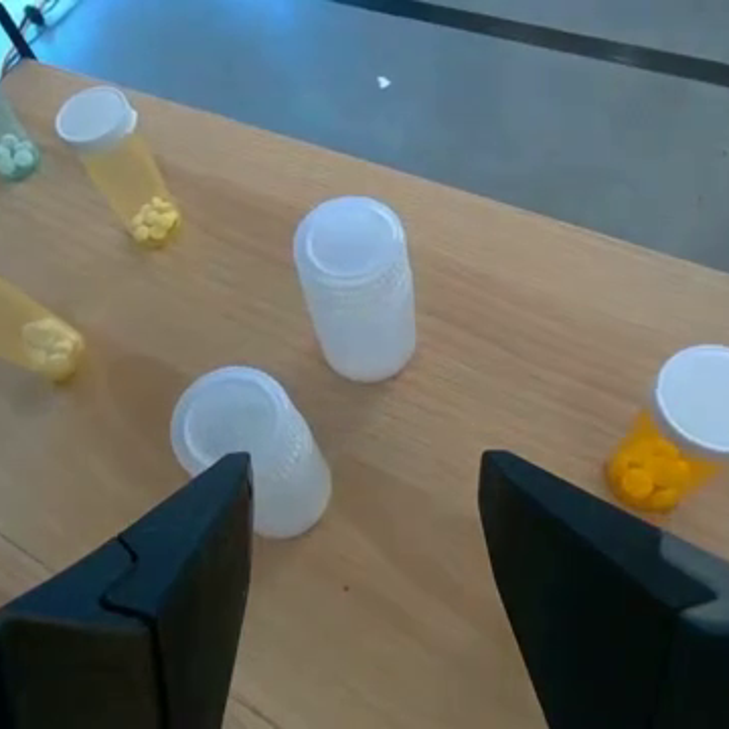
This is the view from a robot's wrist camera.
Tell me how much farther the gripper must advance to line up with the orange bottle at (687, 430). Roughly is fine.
Around 3 centimetres forward.
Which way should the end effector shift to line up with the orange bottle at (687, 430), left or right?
It's right for the orange bottle at (687, 430).
